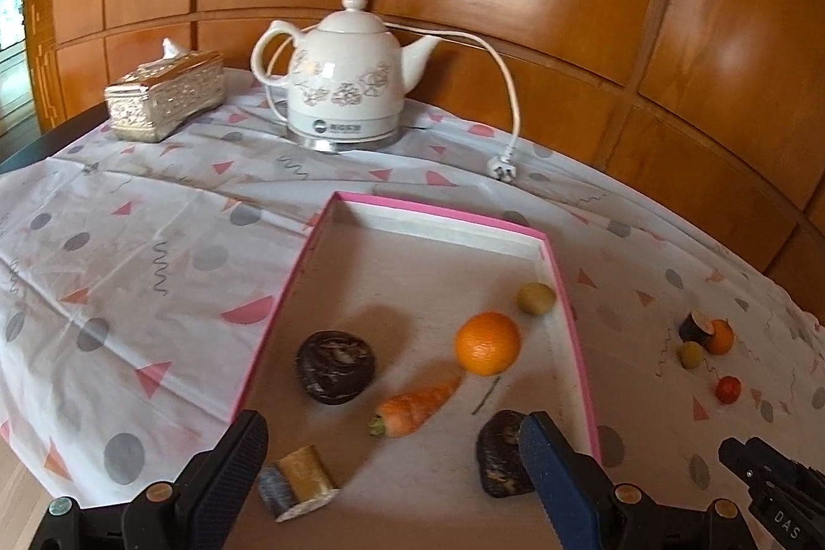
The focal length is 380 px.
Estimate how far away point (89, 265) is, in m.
0.255
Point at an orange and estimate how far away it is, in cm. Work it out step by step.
Location: (486, 347)
Edges: (464, 368), (512, 320)
Size in the image = sqrt((512 - 464)^2 + (368 - 320)^2) = 68 px
Real size ≈ 4.0 cm
Distance from the camera = focal length * real size / size in the image = 380 * 4.0 / 68 = 22.4 cm
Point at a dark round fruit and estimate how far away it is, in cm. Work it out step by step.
Location: (335, 363)
Edges: (306, 392), (360, 338)
Size in the image = sqrt((360 - 306)^2 + (392 - 338)^2) = 76 px
Real size ≈ 4.3 cm
Distance from the camera = focal length * real size / size in the image = 380 * 4.3 / 76 = 21.5 cm
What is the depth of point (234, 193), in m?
0.339
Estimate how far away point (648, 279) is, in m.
0.356
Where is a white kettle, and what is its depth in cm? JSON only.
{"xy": [349, 79], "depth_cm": 36.2}
